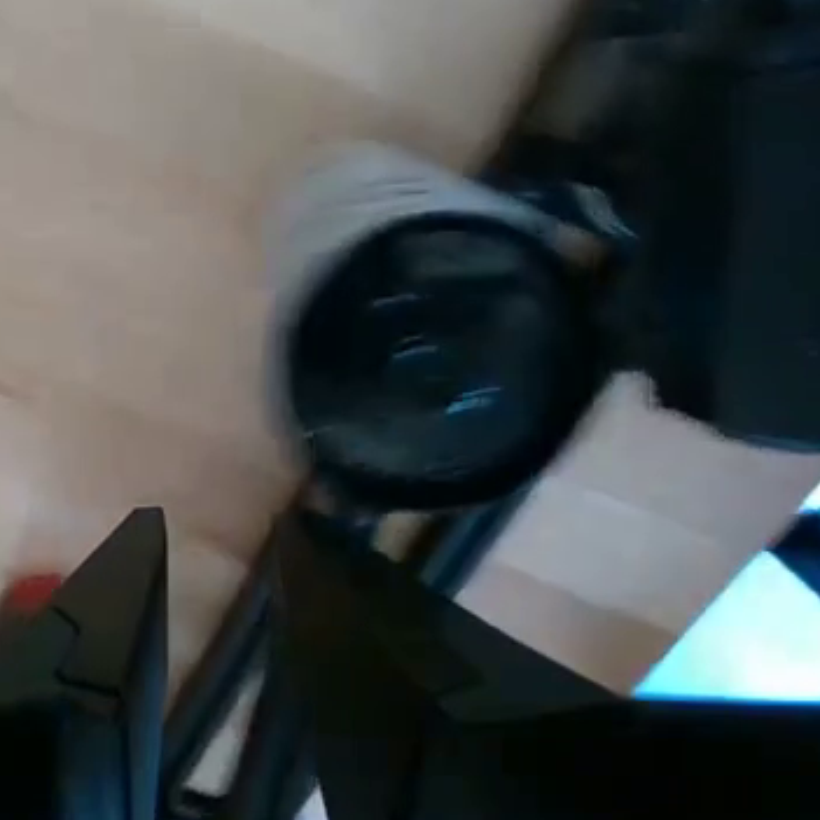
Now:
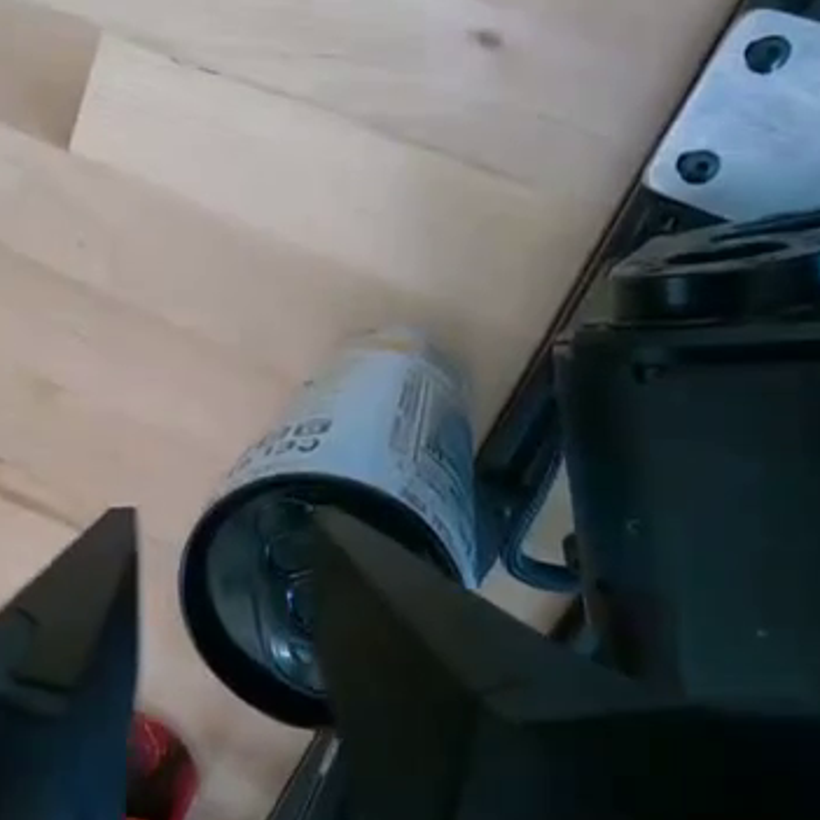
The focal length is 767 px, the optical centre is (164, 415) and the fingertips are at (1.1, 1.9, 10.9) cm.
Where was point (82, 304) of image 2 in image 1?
out of view
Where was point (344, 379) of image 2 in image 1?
[347, 165]
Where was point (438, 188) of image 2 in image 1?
out of view
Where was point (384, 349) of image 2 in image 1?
[366, 142]
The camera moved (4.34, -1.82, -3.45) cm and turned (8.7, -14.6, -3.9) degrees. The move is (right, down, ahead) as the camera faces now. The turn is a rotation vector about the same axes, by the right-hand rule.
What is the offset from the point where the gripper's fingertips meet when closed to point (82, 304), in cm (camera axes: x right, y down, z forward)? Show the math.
Same point in image 1: out of view, so can't triangulate
Depth by eye: about 30.9 cm
Right of the camera = (x - centre x) * depth / focal length = (82 - 164) * 30.9 / 767 = -3.3 cm
Down from the camera = (y - centre y) * depth / focal length = (304 - 415) * 30.9 / 767 = -4.5 cm
Offset = (right, down, depth) - fingertips = (-3.3, -4.5, 30.9) - (1.1, 1.9, 10.9) = (-4.4, -6.4, 20.0) cm
Would closing now pinch that exact spot? no
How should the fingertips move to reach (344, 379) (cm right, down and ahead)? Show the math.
Same point in image 1: (347, 165)
Lens distortion: small
Corrected for the turn = (347, 165) rotated by (-8.7, 14.6, 3.9) degrees = (575, 291)
Shift in x = 575 - 344 = 231 px
Pixels from centre = 575 - 164 = 411 px
Depth = (focal length * move right - pixels from centre * move ahead) / shift = (767 * 4.34 - 411 * (-3.45)) / 231 = (3328.78 - (-1417.95)) / 231 = 4746.73 / 231 = 20.5 cm
Right of the camera = (x - centre x) * depth / focal length = (344 - 164) * 20.5 / 767 = 4.8 cm
Down from the camera = (y - centre y) * depth / focal length = (379 - 415) * 20.5 / 767 = -1.0 cm
Offset = (right, down, depth) - fingertips = (4.8, -1.0, 20.5) - (1.1, 1.9, 10.9) = (3.7, -2.9, 9.6) cm
Would closing now pinch that exact spot? no
